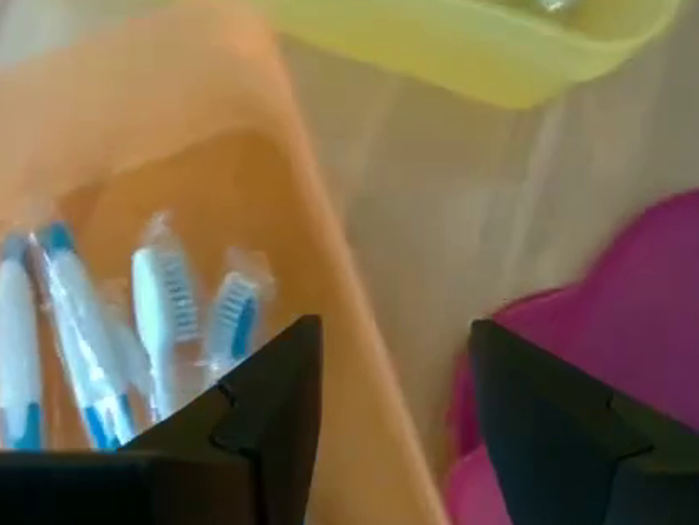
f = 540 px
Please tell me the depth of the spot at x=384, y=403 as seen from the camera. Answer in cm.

19.3 centimeters

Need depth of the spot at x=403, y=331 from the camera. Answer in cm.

19.5 centimeters

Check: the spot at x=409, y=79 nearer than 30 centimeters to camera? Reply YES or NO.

YES

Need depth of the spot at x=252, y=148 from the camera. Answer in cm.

20.2 centimeters

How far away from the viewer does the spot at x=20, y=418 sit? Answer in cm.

17.7 centimeters

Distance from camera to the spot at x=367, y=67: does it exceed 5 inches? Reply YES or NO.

YES

